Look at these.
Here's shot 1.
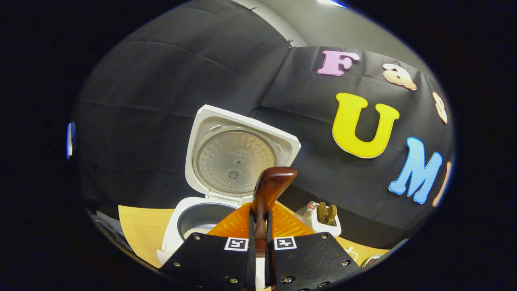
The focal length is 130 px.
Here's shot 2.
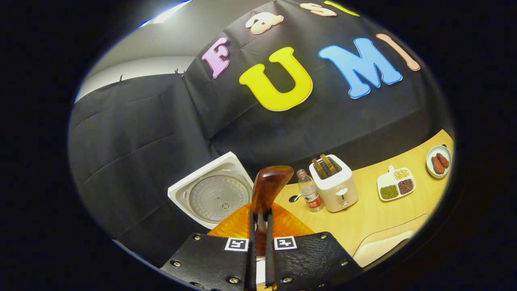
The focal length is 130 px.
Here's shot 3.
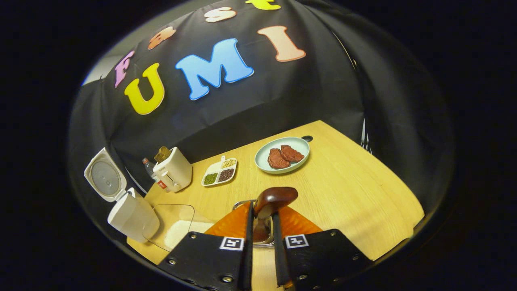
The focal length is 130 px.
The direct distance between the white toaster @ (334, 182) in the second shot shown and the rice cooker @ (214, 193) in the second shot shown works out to 13.8 inches.
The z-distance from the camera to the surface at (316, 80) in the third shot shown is 20.0 inches.
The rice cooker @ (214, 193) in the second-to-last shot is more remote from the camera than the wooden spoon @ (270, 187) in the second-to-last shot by 9.0 inches.
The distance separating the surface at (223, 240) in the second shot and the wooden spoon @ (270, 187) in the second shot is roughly 2.1 inches.
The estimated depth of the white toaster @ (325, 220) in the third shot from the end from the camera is 13.1 inches.
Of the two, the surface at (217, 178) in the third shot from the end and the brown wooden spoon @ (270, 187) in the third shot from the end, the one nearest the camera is the brown wooden spoon @ (270, 187) in the third shot from the end.
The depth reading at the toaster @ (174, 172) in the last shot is 17.9 inches.
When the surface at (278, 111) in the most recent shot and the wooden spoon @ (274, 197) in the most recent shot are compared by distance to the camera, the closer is the wooden spoon @ (274, 197) in the most recent shot.
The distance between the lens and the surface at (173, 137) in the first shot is 27.1 inches.
